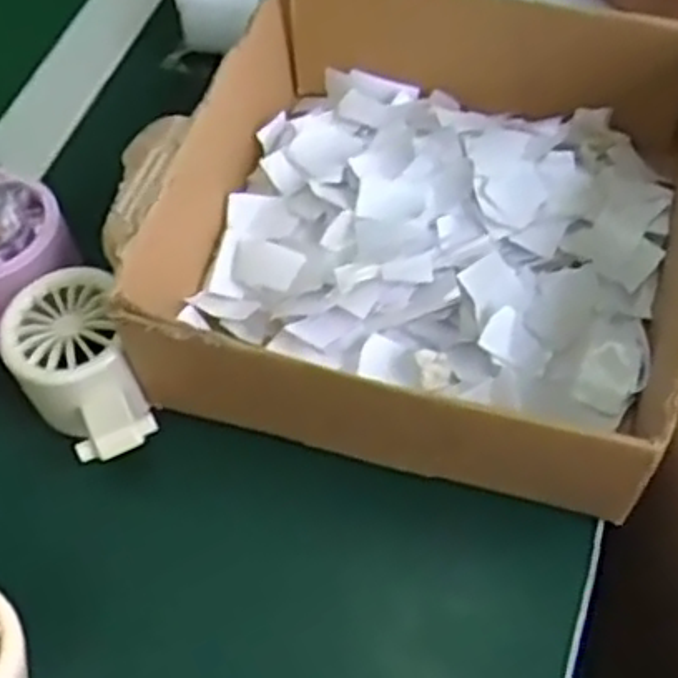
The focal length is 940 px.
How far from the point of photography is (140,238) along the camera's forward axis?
35.7 centimetres

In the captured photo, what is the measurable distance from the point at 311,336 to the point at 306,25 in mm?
164

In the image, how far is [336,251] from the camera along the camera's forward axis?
40.3 cm

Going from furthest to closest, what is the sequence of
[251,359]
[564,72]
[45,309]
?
[564,72], [45,309], [251,359]

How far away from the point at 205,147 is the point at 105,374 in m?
0.10

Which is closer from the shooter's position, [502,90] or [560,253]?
[560,253]

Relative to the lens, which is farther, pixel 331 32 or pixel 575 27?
pixel 331 32

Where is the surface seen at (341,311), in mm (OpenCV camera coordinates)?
(1, -12, 391)

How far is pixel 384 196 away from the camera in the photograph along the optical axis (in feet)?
1.33

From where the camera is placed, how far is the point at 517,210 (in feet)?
1.30

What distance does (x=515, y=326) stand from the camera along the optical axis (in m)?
0.38

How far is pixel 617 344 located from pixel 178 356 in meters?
0.18

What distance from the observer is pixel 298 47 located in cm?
46.3

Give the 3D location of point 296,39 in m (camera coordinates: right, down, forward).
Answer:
(-0.021, -0.147, 0.459)

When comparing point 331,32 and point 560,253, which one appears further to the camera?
point 331,32

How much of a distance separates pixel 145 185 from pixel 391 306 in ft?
0.36

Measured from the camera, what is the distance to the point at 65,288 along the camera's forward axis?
1.254 ft

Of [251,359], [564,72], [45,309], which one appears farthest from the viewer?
[564,72]

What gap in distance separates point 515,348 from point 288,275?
101 millimetres

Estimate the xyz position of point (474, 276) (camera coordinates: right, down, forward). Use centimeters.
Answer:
(5.6, -2.6, 38.6)

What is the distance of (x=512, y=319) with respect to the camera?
38.3 cm

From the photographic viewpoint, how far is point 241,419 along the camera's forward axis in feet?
1.26
